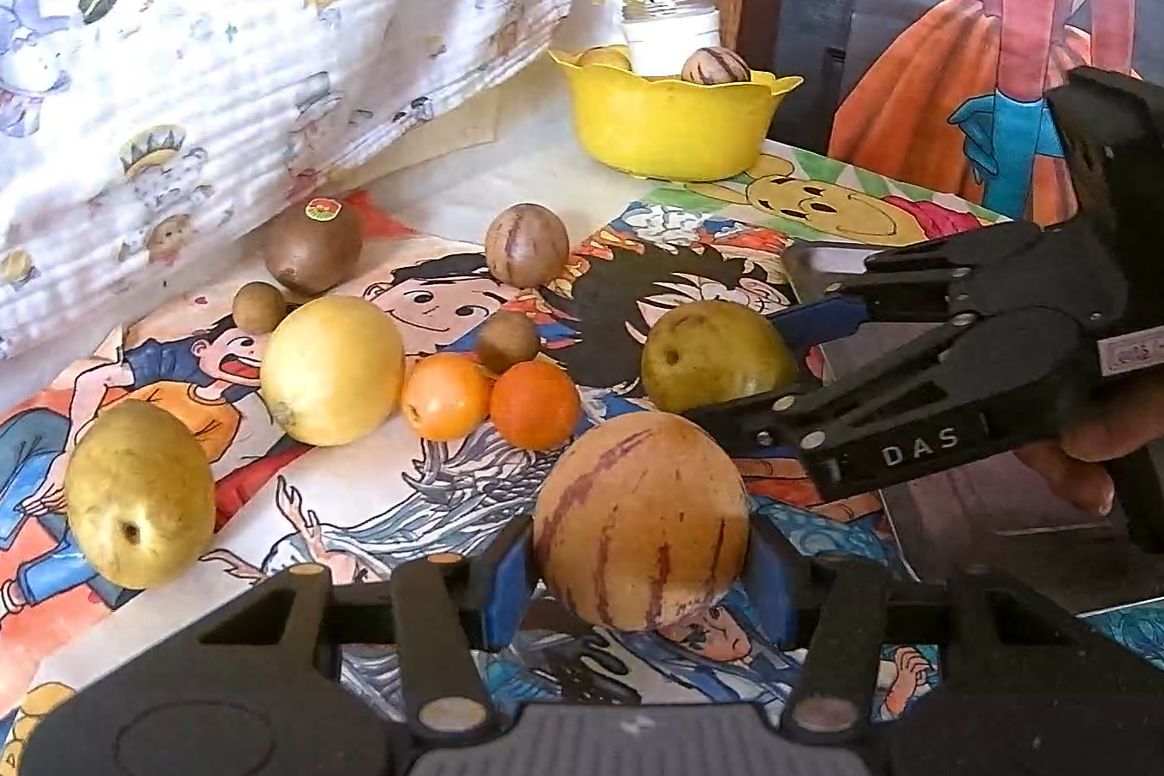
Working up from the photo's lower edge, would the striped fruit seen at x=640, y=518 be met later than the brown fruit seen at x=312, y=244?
no

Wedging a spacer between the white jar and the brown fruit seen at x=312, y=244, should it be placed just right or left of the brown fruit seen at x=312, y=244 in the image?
right

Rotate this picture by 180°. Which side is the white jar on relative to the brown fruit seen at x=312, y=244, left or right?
left

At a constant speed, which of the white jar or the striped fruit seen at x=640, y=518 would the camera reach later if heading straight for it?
the white jar

